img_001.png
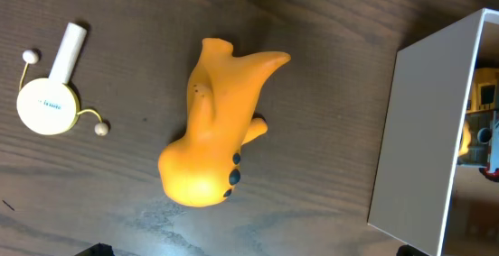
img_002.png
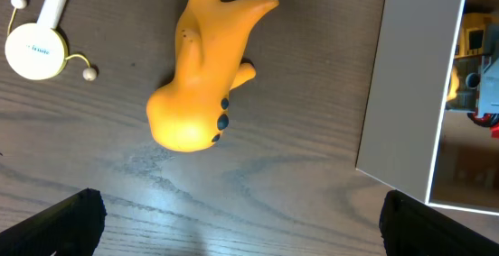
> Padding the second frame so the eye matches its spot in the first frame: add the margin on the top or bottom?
top
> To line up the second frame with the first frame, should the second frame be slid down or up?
down
